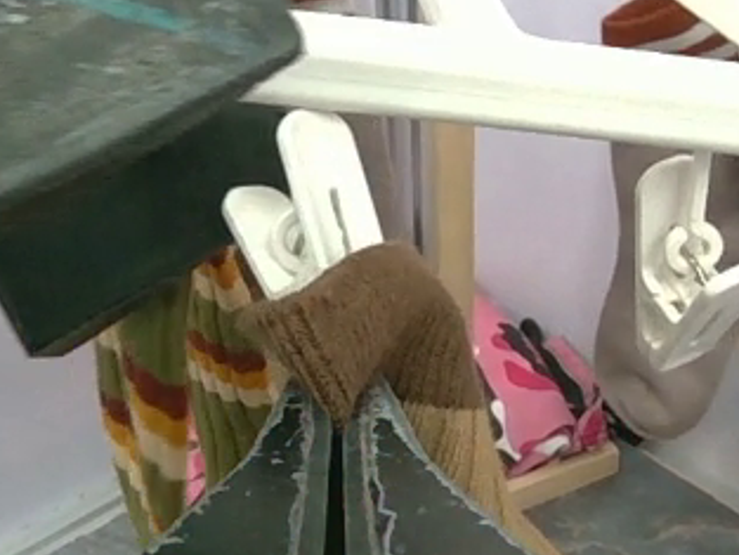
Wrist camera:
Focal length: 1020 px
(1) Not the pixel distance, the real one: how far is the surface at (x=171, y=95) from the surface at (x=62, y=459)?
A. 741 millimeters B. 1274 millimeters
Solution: A. 741 millimeters
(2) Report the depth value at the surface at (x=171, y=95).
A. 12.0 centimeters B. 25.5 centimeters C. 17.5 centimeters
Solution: A. 12.0 centimeters
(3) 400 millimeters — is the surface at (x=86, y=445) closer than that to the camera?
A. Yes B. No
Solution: B. No
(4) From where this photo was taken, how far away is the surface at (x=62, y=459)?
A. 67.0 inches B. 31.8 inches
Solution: B. 31.8 inches
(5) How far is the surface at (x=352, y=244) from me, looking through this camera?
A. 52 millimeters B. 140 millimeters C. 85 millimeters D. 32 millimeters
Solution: B. 140 millimeters
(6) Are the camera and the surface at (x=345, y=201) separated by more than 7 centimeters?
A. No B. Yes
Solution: B. Yes
